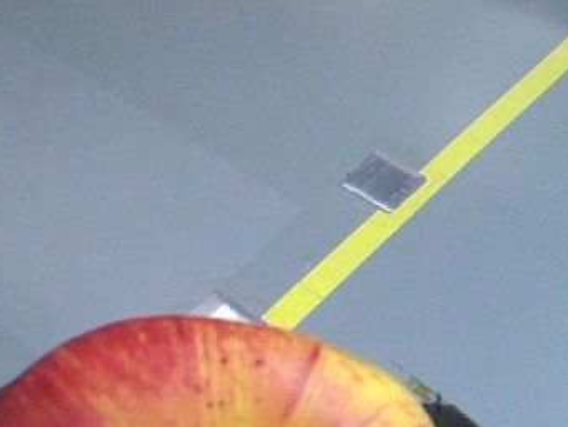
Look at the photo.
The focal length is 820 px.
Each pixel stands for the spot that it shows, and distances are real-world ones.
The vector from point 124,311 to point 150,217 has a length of 21.7 cm.
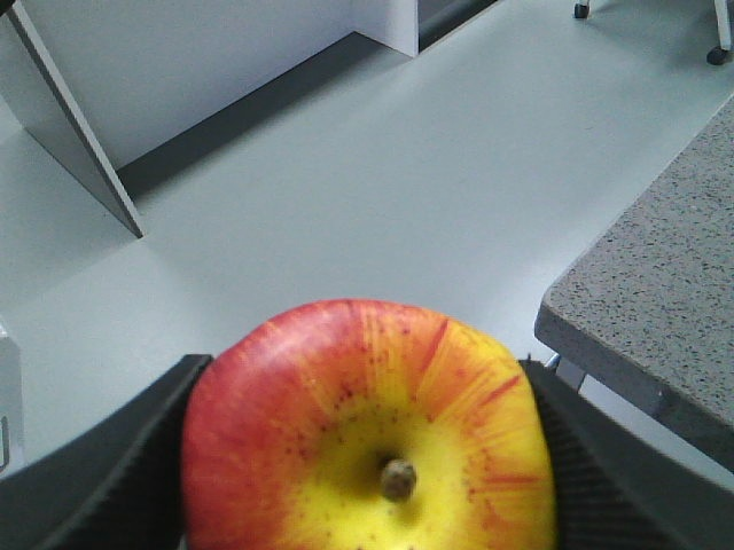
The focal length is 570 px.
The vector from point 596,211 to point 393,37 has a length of 103.5 cm.
